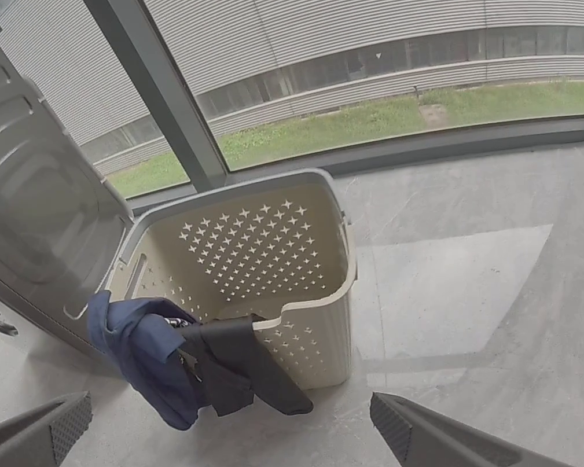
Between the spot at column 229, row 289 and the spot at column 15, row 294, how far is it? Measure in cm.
approximately 46.7 cm
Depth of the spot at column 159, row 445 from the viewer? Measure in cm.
approximately 53.1 cm
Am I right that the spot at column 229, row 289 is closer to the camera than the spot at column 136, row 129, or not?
yes
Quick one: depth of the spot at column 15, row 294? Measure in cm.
approximately 38.9 cm
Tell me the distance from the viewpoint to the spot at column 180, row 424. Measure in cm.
approximately 48.9 cm
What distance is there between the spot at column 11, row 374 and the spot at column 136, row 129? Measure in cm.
approximately 105.3 cm
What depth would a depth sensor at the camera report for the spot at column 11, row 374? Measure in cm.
approximately 72.9 cm
